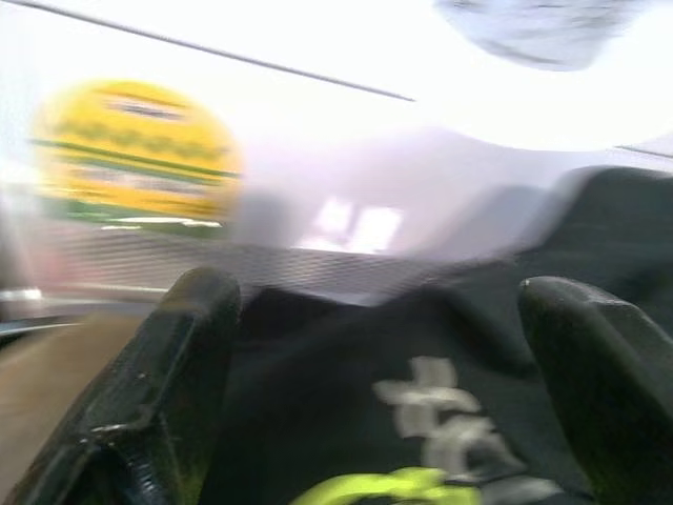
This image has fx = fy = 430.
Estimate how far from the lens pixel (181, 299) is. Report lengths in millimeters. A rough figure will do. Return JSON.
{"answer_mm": 78}
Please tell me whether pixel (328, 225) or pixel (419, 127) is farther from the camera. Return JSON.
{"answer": "pixel (328, 225)"}
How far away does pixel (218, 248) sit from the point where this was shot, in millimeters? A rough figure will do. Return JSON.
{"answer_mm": 270}
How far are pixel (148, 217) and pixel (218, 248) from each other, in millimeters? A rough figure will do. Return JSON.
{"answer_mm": 46}
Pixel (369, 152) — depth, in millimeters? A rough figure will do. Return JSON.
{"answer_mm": 240}
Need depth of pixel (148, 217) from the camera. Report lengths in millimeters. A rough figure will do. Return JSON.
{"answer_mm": 243}
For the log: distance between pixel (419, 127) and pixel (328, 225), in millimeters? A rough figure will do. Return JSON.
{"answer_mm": 81}
